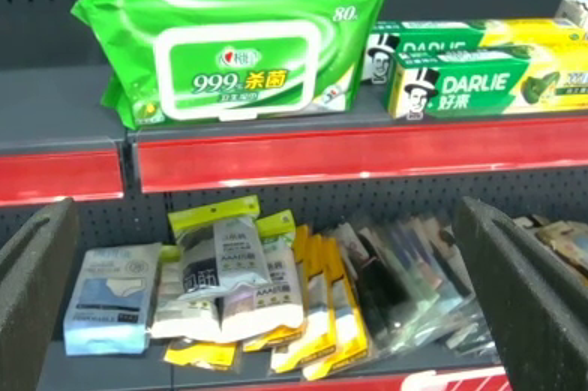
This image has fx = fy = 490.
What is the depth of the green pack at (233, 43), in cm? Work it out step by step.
Actual size: about 18.0 cm
Endpoints: (106, 51), (367, 36)
Size in pixels = sqrt((367 - 106)^2 + (51 - 36)^2) = 261 px
Depth = focal length * actual size / size in pixels = 490 * 18.0 / 261 = 33.8 cm
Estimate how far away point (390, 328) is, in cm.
66.6
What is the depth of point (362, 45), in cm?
34.7
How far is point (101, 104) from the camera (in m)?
0.420
